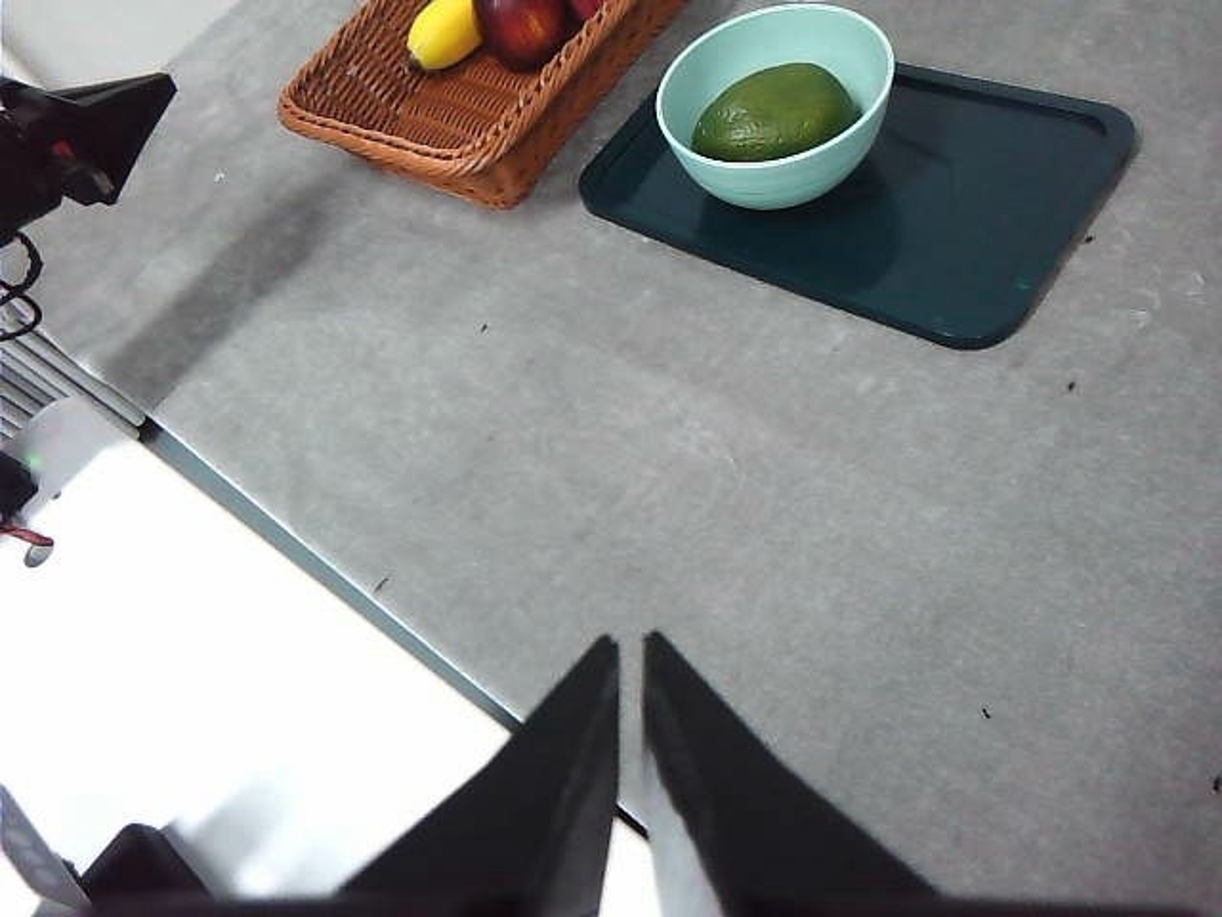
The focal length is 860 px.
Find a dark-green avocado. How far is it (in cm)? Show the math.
Pixel: (783, 109)
Edges: (693, 140), (845, 89)
Size in pixels = √((845 - 693)² + (140 - 89)²) = 160 px
Real size ≈ 7.9 cm
Depth = focal length · real size / size in pixels = 860 · 7.9 / 160 = 42.5 cm
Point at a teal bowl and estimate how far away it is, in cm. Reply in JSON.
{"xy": [837, 39], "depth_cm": 44.9}
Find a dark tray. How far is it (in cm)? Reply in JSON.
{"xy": [940, 243], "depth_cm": 42.8}
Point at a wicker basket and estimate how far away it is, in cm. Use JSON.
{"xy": [499, 153], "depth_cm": 47.2}
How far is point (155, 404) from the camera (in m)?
0.53
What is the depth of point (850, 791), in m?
0.32
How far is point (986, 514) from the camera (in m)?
0.36
